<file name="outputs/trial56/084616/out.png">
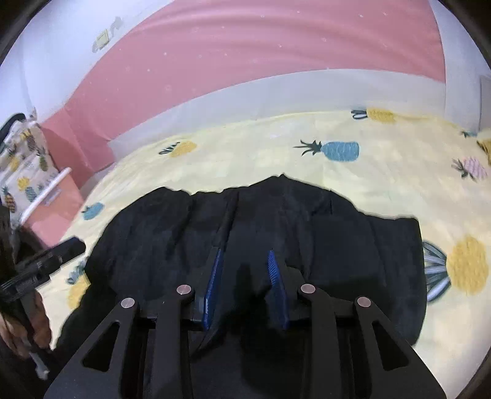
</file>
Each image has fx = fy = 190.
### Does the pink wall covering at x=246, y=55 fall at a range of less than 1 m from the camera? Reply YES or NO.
YES

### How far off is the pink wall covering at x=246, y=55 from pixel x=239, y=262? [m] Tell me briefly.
Roughly 0.644 m.

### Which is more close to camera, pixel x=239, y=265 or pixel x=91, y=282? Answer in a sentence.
Pixel x=239, y=265 is in front.

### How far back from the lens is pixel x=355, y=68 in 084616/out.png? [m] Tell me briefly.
About 0.418 m from the camera.

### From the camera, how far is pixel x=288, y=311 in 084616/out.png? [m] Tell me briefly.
Close to 0.061 m.

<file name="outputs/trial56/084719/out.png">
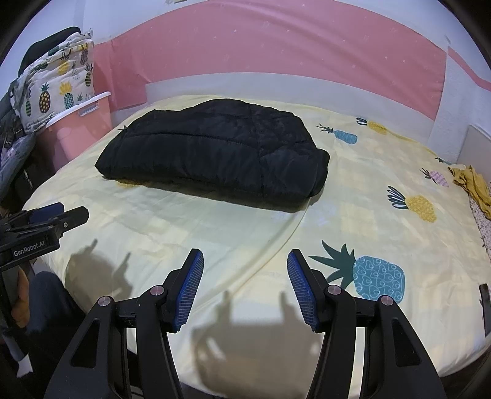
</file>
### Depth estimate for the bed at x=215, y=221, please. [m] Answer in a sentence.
I'd say 0.279 m.

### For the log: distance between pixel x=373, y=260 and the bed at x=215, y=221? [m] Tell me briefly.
0.245 m

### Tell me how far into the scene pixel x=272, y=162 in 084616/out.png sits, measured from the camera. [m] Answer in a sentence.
I'd estimate 0.444 m.

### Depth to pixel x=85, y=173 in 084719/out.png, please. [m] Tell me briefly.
About 0.378 m.

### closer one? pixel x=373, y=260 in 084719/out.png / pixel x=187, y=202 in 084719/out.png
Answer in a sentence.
Pixel x=373, y=260 in 084719/out.png sits closer.

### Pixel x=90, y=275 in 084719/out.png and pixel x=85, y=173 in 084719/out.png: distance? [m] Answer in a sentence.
It's about 0.347 m.

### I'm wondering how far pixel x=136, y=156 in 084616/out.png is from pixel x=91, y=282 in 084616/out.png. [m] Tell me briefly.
Straight line: 0.731 m.

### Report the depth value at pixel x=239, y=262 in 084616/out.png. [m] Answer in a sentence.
I'd estimate 0.148 m.

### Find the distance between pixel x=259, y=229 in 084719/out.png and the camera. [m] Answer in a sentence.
It's roughly 0.268 m from the lens.

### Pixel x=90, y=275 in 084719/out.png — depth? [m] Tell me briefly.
Roughly 0.190 m.

